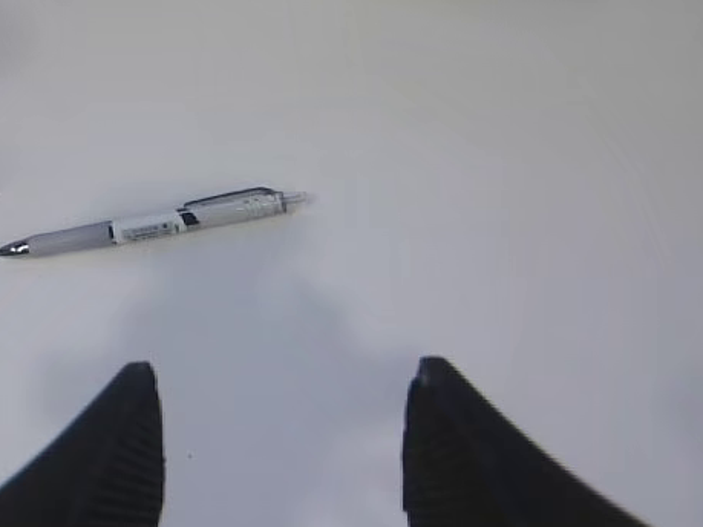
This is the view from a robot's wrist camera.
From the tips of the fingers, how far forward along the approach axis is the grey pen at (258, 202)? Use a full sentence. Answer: Along the tool axis, the grey pen at (258, 202) sits beyond the tool tip by 23.4 centimeters.
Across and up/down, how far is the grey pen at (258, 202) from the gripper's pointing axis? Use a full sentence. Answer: Aligning the claw with the grey pen at (258, 202) in the gripper frame takes 0.6 centimeters to the left and 6.7 centimeters down.
